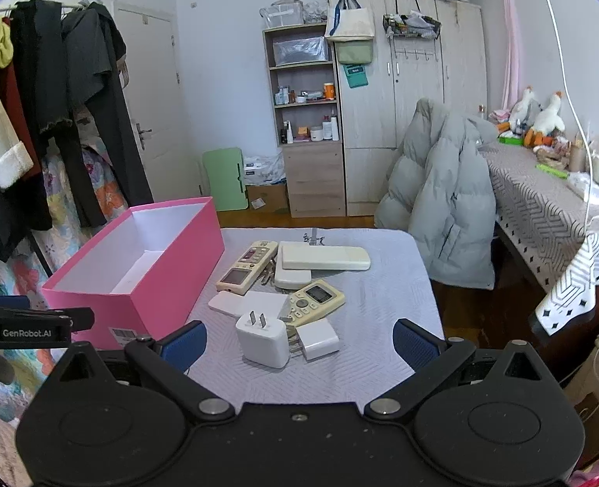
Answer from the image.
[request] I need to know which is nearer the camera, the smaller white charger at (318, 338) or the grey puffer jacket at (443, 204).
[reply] the smaller white charger
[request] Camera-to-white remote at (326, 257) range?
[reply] about 454 mm
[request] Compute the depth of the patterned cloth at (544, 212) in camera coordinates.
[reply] about 522 mm
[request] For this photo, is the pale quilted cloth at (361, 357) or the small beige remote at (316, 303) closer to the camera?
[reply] the pale quilted cloth
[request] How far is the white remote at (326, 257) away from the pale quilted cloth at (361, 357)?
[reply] about 185 mm
